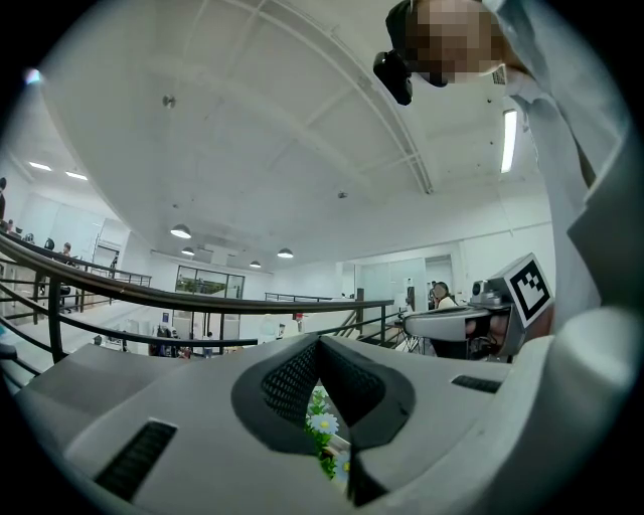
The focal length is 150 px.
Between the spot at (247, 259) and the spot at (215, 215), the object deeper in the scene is the spot at (247, 259).
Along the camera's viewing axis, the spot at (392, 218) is 353 centimetres out.
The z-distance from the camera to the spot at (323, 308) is 113 centimetres.
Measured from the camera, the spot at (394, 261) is 507 centimetres away.
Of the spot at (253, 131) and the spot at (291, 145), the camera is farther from the spot at (291, 145).
